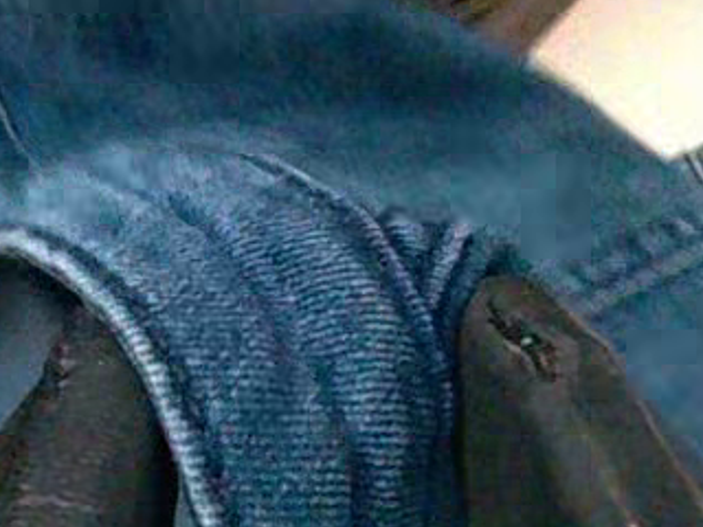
Question: Looking at this photo, what's the depth of pixel <264, 464> in centimeters? Digits only.
Answer: 7.6

Question: How much deeper does pixel <482, 282> sit in the image than pixel <53, 383> in centimeters? Digits only.
Answer: 2.2

Question: quick q: pixel <227, 352> under 10 centimeters from the cam? Answer yes or no.
Answer: yes

Question: Quick sanity check: pixel <387, 442> more than 20 centimeters out from the camera? Answer yes or no.
Answer: no

Question: what depth is pixel <473, 413> at
[centimeters] Digits only.
Answer: 8.5

Question: How far would I have to move to get from pixel <53, 383> to pixel <387, 442> in a straight line in centimeters? Digits only.
Answer: 3.2

Question: Let me check the distance from pixel <227, 352> to pixel <308, 471>. [centimeters] Digits only.
Answer: 1.3

Question: In this picture, how far from the camera is pixel <308, 471> in centimeters? Digits only.
Answer: 7.9

